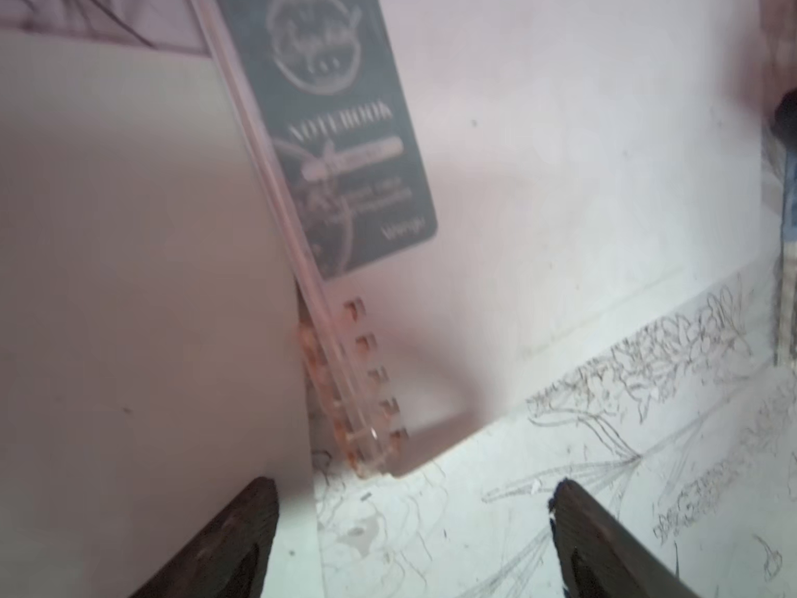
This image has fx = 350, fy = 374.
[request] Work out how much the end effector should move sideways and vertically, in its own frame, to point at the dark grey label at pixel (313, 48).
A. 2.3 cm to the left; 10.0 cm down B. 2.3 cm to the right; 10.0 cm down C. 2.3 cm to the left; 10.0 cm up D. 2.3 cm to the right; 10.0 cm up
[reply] C
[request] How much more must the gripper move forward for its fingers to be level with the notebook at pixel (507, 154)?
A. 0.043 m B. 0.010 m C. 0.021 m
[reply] A
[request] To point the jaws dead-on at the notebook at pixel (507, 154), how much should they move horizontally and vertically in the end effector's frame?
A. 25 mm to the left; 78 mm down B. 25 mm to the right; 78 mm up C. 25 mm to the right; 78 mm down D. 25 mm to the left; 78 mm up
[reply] B
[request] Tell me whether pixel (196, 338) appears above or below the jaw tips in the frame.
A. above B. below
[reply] A
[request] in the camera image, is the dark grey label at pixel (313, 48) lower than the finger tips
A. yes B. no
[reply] B
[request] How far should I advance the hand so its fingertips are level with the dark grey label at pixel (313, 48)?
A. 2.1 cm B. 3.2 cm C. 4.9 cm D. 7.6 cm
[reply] B
